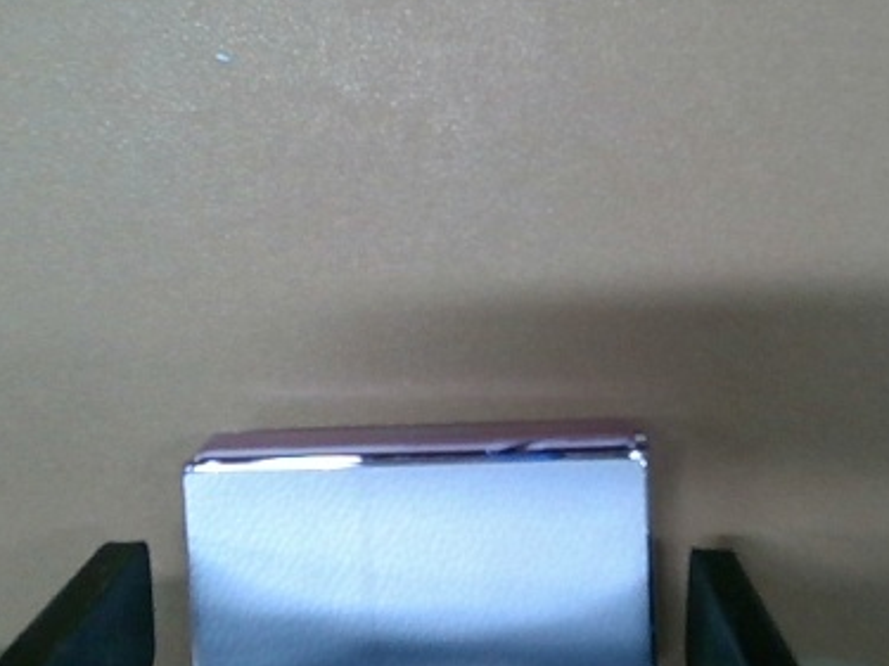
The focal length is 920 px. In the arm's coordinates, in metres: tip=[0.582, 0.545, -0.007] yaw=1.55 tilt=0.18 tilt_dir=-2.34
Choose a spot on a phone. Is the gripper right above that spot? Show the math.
Phone: pixel (420, 617)
Where the gripper would land: (429, 572)
Error right in the picture ≈ 0.002 m
Error up in the picture ≈ 0.000 m
Picture right, in the arm's axes = (cos(yaw), sin(yaw)) = (cos(1.55), sin(1.55)) = (0.021, 1.000)
Picture up, in the arm's axes = (-sin(yaw), cos(yaw)) = (-1.000, 0.021)
Move = error right × picture right + error up × picture up = 0.002 × (0.021, 1.000) + 0.000 × (-1.000, 0.021) = (0.000, 0.002) m
Goal = tip + move = (0.582, 0.545) + (0.000, 0.002) = (0.582, 0.547) m
Distance to move = √(0.000² + 0.002²) = 0.002 m
Lined up (within 0.02 m)? 0.002 < 0.02, so yes
